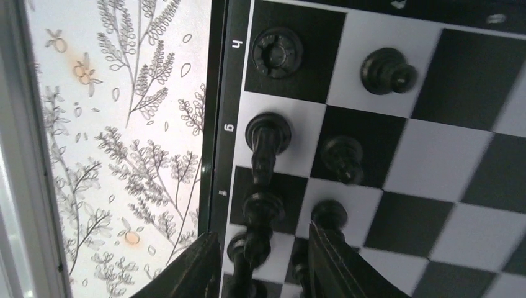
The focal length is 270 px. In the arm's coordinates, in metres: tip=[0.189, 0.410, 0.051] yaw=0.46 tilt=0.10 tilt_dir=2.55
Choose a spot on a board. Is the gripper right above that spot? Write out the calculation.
Board: pixel (435, 206)
Where the gripper would land: (272, 215)
Error right in the picture ~ 0.069 m
Error up in the picture ~ 0.002 m
Picture right, in the arm's axes = (cos(yaw), sin(yaw)) = (cos(0.46), sin(0.46)) = (0.896, 0.444)
Picture up, in the arm's axes = (-sin(yaw), cos(yaw)) = (-0.444, 0.896)
Move = error right * picture right + error up * picture up = 0.069 * (0.896, 0.444) + 0.002 * (-0.444, 0.896) = (0.061, 0.032) m
Target = tip + move = (0.189, 0.410) + (0.061, 0.032) = (0.250, 0.442) m
Length of the move = sqrt(0.061**2 + 0.032**2) = 0.069 m
Lined up (within 0.02 m)? 0.069 >= 0.02, so no
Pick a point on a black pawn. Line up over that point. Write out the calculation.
Black pawn: pixel (342, 152)
Where the gripper would land: (272, 215)
Error right in the picture ~ 0.027 m
Error up in the picture ~ 0.029 m
Picture right, in the arm's axes = (cos(yaw), sin(yaw)) = (cos(0.46), sin(0.46)) = (0.896, 0.444)
Picture up, in the arm's axes = (-sin(yaw), cos(yaw)) = (-0.444, 0.896)
Move = error right * picture right + error up * picture up = 0.027 * (0.896, 0.444) + 0.029 * (-0.444, 0.896) = (0.011, 0.038) m
Target = tip + move = (0.189, 0.410) + (0.011, 0.038) = (0.200, 0.448) m
Length of the move = sqrt(0.011**2 + 0.038**2) = 0.040 m
Lined up already (within 0.02 m)? 0.040 >= 0.02, so no
